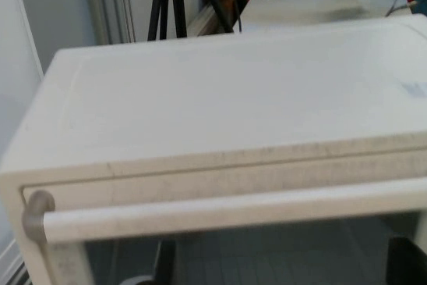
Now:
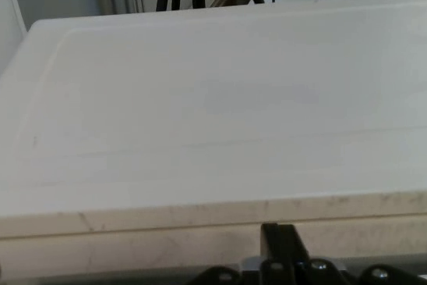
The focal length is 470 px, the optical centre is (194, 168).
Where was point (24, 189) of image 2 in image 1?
[70, 152]
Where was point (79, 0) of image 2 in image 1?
[80, 37]
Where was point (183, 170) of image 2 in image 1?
[171, 138]
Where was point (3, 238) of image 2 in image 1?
[57, 182]
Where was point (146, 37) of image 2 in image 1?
[142, 60]
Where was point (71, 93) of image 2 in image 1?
[92, 97]
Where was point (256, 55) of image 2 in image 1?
[222, 69]
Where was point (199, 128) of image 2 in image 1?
[182, 115]
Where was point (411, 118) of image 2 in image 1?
[320, 103]
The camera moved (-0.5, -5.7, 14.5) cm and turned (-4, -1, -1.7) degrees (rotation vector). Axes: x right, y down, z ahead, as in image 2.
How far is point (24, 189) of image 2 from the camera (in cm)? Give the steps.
In image 1: (70, 152)
Lens distortion: small
With the camera's turn undone = (70, 152) rotated by (4, 1, 1.7) degrees = (79, 116)
Disparity in y = 116 - 189 = -73 px
Pixels from centre = 116 - 168 = -52 px
Depth = (focal length · move down - pixels from centre · move ahead) / disparity = (470 · (-5.7) - (-52) · 14.5) / (-73) = (-2679 - (-754)) / (-73) = -1925 / (-73) = 26.4 cm
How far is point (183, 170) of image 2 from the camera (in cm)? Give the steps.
In image 1: (171, 138)
Lens distortion: small
With the camera's turn undone = (171, 138) rotated by (4, 1, 1.7) degrees = (180, 104)
Disparity in y = 104 - 170 = -66 px
Pixels from centre = 104 - 168 = -64 px
Depth = (focal length · move down - pixels from centre · move ahead) / disparity = (470 · (-5.7) - (-64) · 14.5) / (-66) = (-2679 - (-928)) / (-66) = -1751 / (-66) = 26.5 cm
